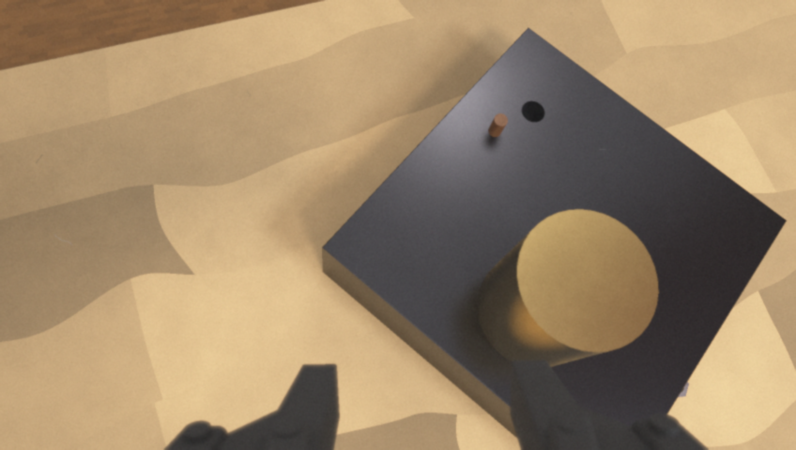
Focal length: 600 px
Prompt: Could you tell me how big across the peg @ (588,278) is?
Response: 5.5 centimeters

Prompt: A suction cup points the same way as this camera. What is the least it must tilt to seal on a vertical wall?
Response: 70 deg

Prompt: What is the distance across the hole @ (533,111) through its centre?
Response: 1.3 centimeters

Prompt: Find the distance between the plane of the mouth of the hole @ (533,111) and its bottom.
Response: 1.0 centimeters

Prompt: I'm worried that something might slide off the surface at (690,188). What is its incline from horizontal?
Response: 0 deg

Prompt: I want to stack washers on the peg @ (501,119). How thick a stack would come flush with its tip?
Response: 1.2 centimeters

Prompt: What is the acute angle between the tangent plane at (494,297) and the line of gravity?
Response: 0 deg

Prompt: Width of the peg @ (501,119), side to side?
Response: 0.7 centimeters

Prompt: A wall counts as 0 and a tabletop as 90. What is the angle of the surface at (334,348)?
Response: 90 deg

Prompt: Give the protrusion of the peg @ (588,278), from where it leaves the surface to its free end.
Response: 6.4 centimeters

